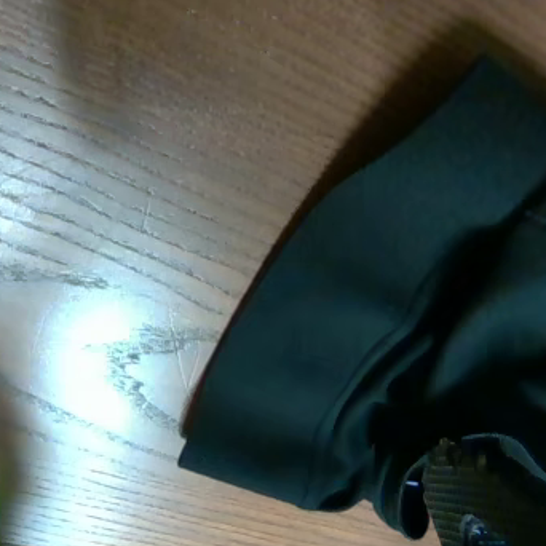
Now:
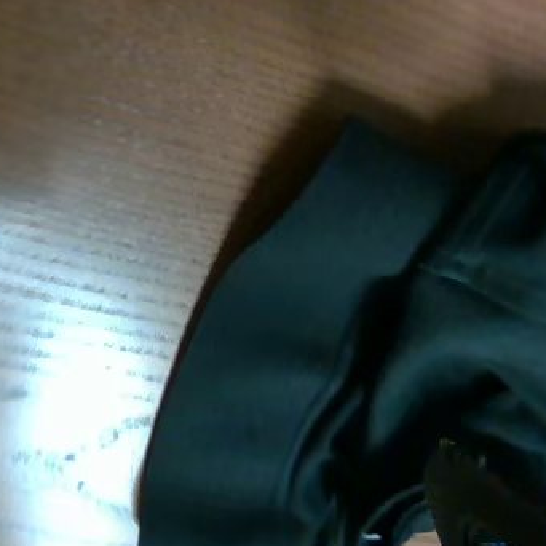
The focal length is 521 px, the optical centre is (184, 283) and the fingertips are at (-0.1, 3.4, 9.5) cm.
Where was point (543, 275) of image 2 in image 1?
out of view
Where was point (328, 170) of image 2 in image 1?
[451, 105]
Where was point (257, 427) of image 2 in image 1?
[319, 359]
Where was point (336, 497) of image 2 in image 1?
[374, 446]
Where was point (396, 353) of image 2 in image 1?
[477, 305]
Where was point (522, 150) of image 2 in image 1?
out of view
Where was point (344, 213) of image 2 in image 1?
[459, 150]
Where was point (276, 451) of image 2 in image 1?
[332, 386]
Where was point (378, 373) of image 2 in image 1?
[454, 322]
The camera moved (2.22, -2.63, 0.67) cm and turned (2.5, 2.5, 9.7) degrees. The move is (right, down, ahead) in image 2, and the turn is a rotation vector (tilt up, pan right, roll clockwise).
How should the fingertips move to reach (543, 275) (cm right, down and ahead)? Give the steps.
In image 1: out of view, so can't triangulate
Depth ≈ 16.1 cm
Right of the camera = (x - centre x) × depth / focal length = (543 - 184) × 16.1 / 521 = 11.1 cm
Down from the camera = (y - centre y) × depth / focal length = (275 - 283) × 16.1 / 521 = -0.2 cm
From the fingertips = (right, down, depth) - fingertips = (11.1, -0.2, 16.1) - (-0.1, 3.4, 9.5) = (11.2, -3.6, 6.6) cm
Would the fingertips close on that exact spot? no
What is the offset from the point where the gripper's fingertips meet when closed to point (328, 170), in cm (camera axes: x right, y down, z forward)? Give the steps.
In image 1: (451, 105)
Lens distortion: small
Corrected for the turn = (451, 105) rotated by (-2.5, -2.5, -9.7) degrees = (389, 94)
Shift in y = 94 - 170 = -76 px
Pixels from centre = 94 - 283 = -189 px
Depth = (focal length × move down - pixels from centre × move ahead) / shift = (521 × (-2.63) - (-189) × 0.67) / (-76) = (-1370.23 - (-126.63)) / (-76) = -1243.6 / (-76) = 16.4 cm
Right of the camera = (x - centre x) × depth / focal length = (328 - 184) × 16.4 / 521 = 4.5 cm
Down from the camera = (y - centre y) × depth / focal length = (170 - 283) × 16.4 / 521 = -3.6 cm
From the fingertips = (right, down, depth) - fingertips = (4.5, -3.6, 16.4) - (-0.1, 3.4, 9.5) = (4.6, -7.0, 6.9) cm
Would the fingertips close on that exact spot? no
